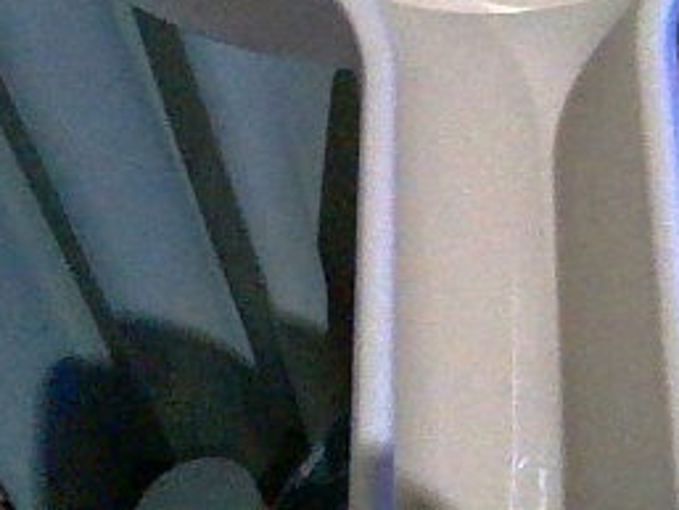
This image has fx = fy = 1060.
Q1. does the spot at 537,268 sit further than 20 cm away from the lens
A) No
B) Yes
A1. A) No

Q2. how much further back is the spot at 291,381 compared to the spot at 545,432
A) 186.3 cm
B) 267.2 cm
C) 90.6 cm
D) 130.0 cm
A2. C) 90.6 cm

Q3. Tell me if the spot at 447,307 is nearer to the camera than 4 cm.
A) Yes
B) No
A3. B) No

